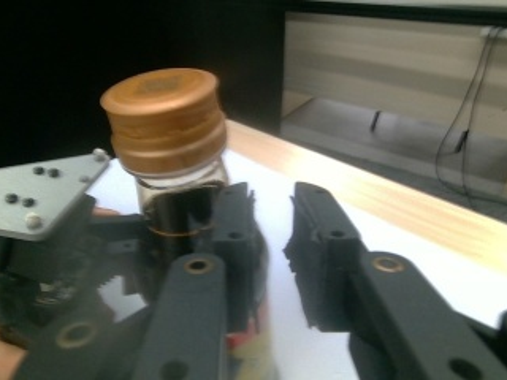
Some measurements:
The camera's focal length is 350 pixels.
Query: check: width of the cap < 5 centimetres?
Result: Yes.
